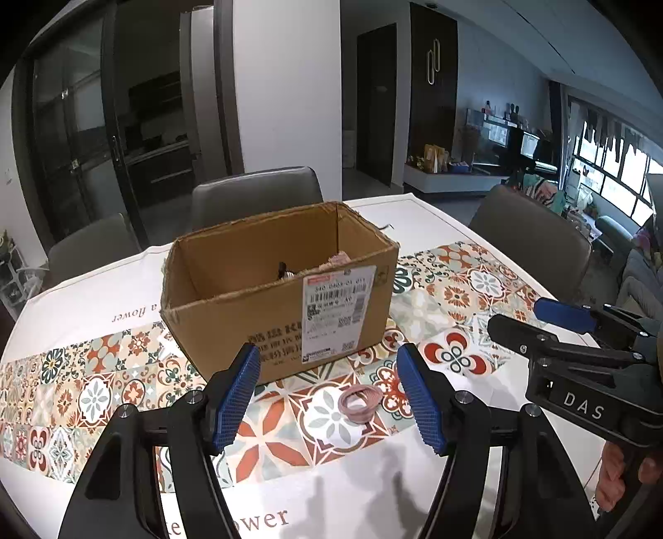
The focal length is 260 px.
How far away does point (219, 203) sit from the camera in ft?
2.049

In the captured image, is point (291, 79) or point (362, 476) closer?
point (362, 476)

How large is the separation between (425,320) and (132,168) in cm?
359.1

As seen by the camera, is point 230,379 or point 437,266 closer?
point 230,379

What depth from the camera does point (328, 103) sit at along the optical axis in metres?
1.178

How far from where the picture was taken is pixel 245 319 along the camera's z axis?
0.708 feet

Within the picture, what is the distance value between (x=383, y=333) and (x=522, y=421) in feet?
0.881

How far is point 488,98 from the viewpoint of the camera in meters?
2.099

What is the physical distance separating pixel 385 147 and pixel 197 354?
3121mm

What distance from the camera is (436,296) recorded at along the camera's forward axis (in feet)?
1.336

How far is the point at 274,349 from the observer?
25.4cm

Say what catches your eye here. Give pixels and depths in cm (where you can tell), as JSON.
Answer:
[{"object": "open cardboard box", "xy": [265, 328], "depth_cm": 23.1}, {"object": "small pink hair tie", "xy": [359, 403]}, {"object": "patterned tile runner", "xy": [477, 286], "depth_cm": 42.5}]

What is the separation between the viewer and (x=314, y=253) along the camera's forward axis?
1.237ft

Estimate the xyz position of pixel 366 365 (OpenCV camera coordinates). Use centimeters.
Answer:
(4.9, 10.7, 31.4)

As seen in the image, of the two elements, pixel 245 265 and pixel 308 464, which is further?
pixel 245 265

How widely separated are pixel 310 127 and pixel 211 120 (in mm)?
573

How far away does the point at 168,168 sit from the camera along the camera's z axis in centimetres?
252.4

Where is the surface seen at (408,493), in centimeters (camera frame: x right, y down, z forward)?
(8.2, 21.6, 18.4)
